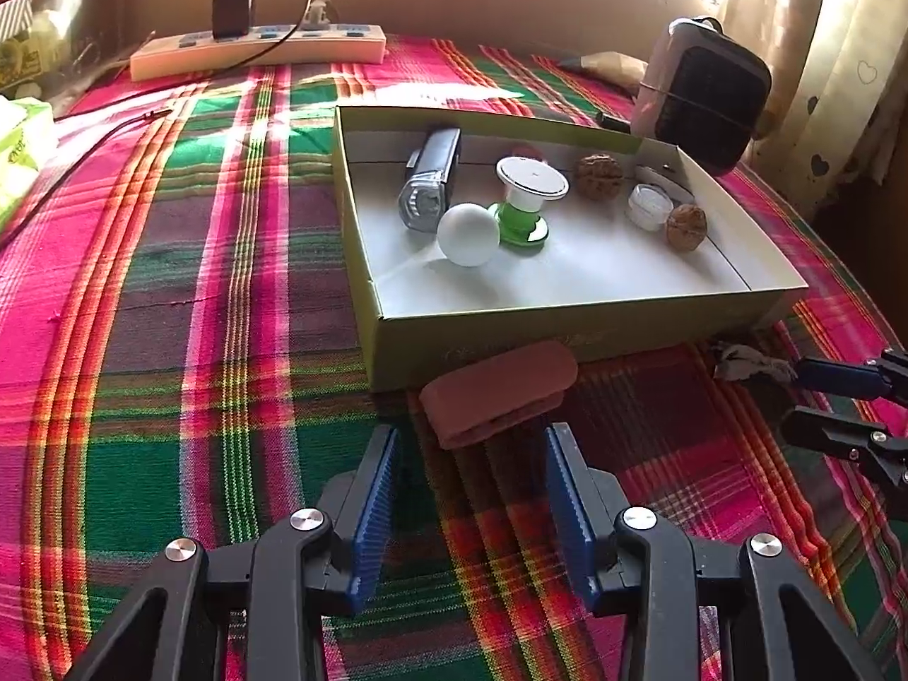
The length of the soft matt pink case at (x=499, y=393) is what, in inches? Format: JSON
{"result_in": 1.9}
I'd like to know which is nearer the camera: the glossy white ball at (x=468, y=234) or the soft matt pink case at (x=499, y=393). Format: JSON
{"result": "soft matt pink case"}
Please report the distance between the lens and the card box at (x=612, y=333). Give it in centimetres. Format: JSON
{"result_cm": 15.1}
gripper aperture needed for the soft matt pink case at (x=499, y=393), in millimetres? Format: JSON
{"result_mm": 22}
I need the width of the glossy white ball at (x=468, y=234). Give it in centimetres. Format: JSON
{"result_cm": 2.6}
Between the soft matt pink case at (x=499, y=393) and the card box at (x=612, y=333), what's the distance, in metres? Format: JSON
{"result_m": 0.054}
